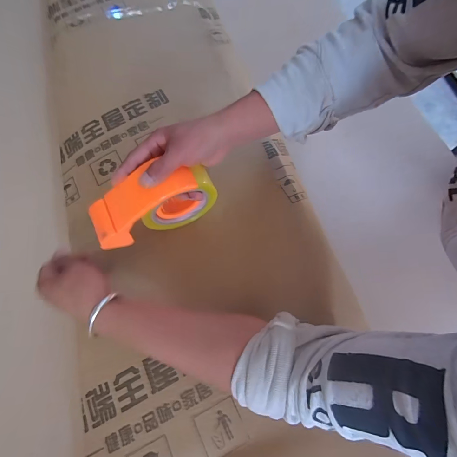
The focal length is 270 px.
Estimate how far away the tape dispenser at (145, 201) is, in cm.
37.6
